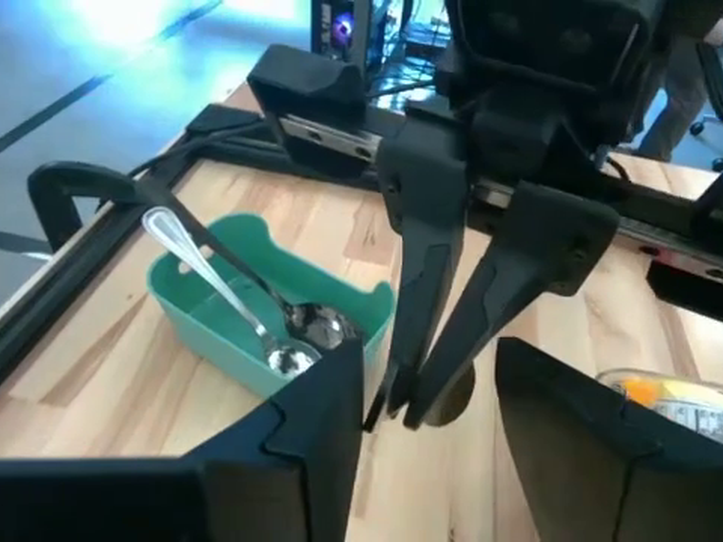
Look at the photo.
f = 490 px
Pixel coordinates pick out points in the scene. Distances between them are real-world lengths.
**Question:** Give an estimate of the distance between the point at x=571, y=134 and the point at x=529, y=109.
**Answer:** Approximately 15mm.

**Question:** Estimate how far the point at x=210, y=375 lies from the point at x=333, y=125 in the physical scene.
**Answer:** Approximately 227mm.

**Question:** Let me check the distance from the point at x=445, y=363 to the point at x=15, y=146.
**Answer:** Approximately 2371mm.

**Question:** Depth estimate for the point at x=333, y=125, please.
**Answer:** Approximately 179mm.

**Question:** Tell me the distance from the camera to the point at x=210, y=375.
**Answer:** Approximately 343mm.

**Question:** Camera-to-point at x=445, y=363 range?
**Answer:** Approximately 137mm.

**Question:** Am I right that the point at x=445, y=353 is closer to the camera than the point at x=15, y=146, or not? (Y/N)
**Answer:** Y.

